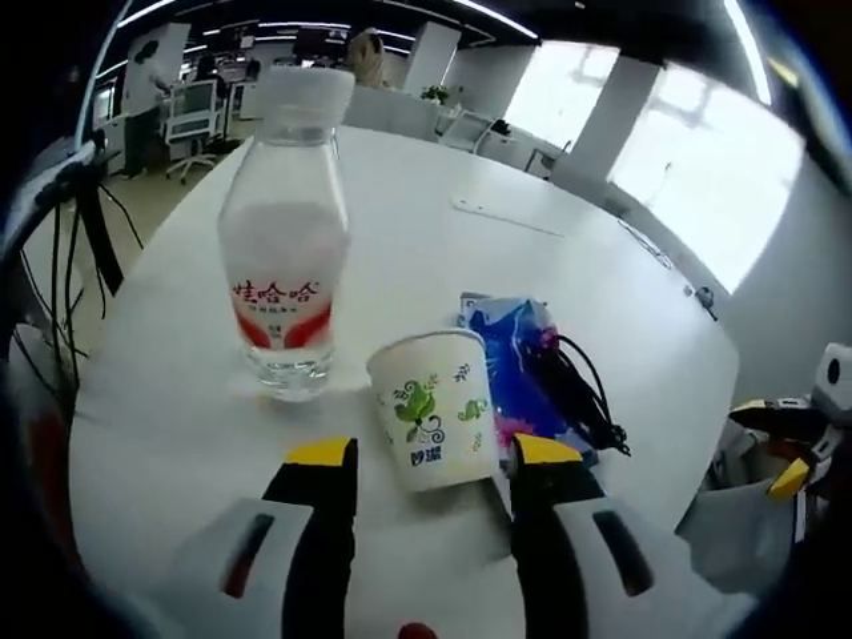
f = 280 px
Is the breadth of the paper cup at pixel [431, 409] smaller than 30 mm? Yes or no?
no
